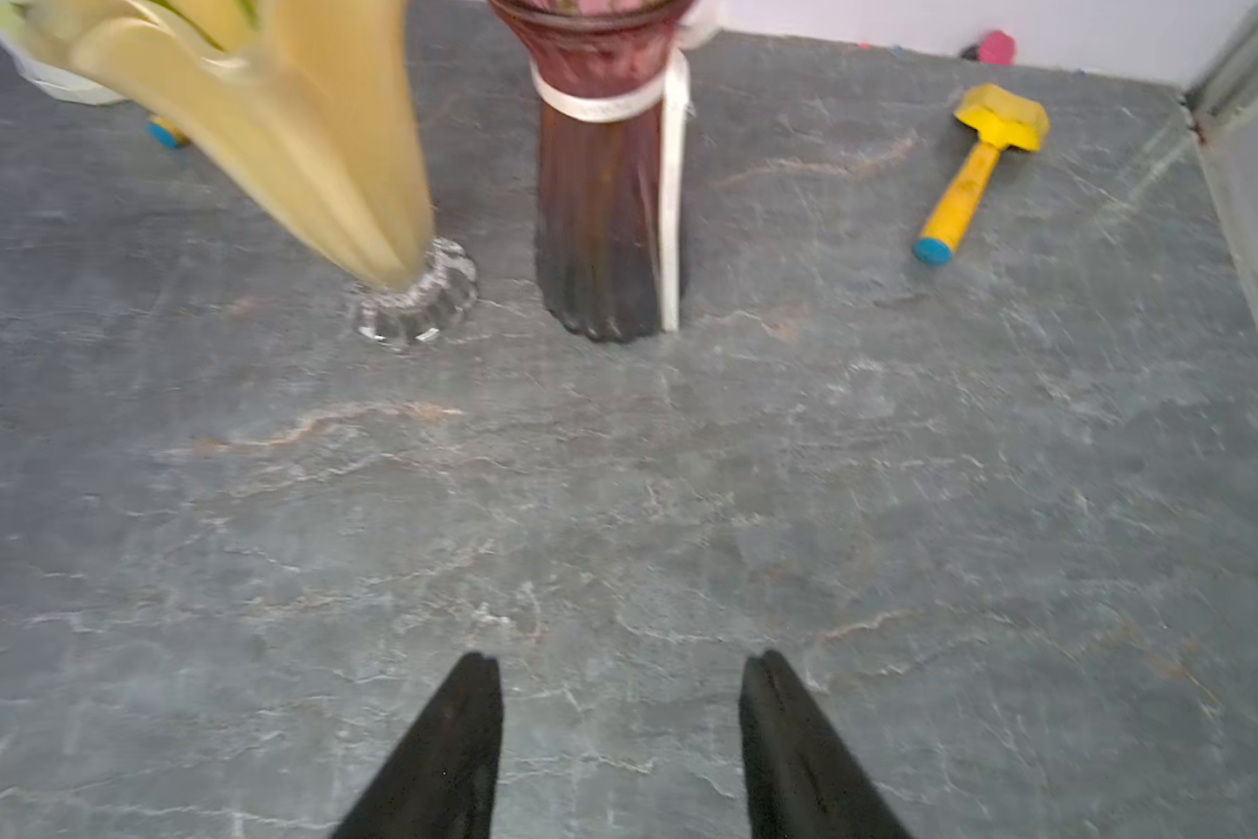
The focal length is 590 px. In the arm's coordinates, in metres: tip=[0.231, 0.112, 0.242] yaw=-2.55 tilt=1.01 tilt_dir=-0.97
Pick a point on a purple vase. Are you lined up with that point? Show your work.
Purple vase: at (602, 209)
Spot straight below the gripper: (626, 724)
Gap right in the image ≈ -0.012 m
Gap up in the image ≈ 0.212 m
Image right, in the arm's axes = (cos(yaw), sin(yaw)) = (cos(-2.55), sin(-2.55)) = (-0.830, -0.558)
Image up, in the arm's axes = (-sin(yaw), cos(yaw)) = (0.558, -0.830)
Move = gap right × image right + gap up × image up = -0.012 × (-0.830, -0.558) + 0.212 × (0.558, -0.830) = (0.128, -0.169) m
Goal = tip + move = (0.231, 0.112) + (0.128, -0.169) = (0.359, -0.057) m
Length of the move = √(0.128² + (-0.169)²) = 0.212 m
Lined up (within 0.02 m)? 0.212 ≥ 0.02, so no
